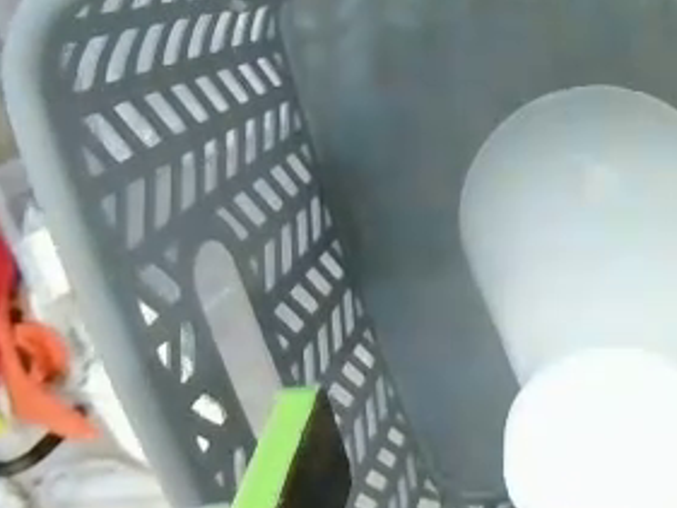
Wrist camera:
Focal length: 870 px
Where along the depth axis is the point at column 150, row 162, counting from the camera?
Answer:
20.2cm
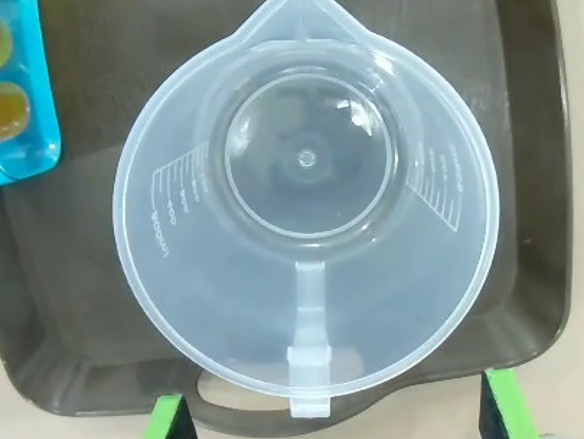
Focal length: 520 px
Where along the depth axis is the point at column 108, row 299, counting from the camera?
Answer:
25.7cm
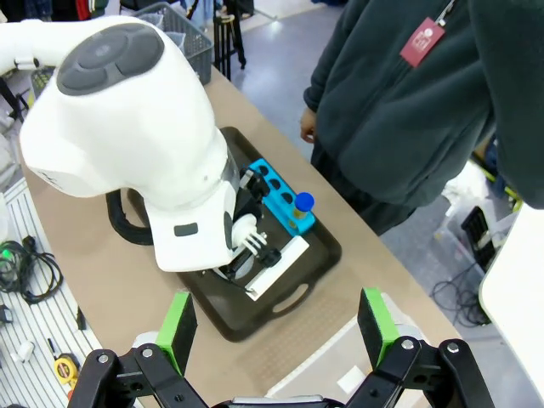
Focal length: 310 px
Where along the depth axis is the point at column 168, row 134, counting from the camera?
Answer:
17.0cm
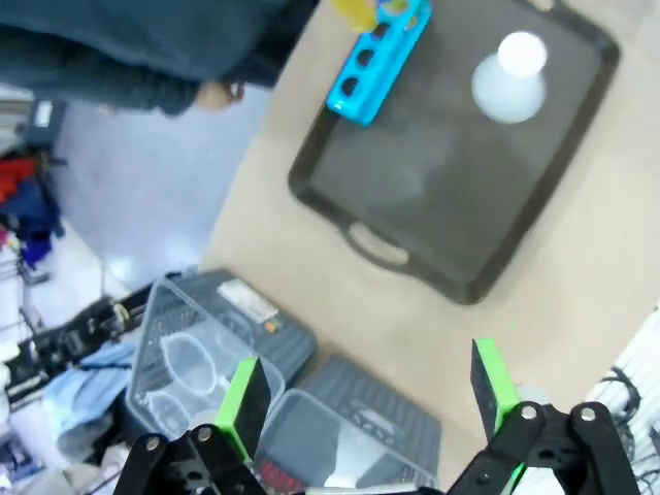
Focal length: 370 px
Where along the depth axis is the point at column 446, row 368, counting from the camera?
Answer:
47.8cm
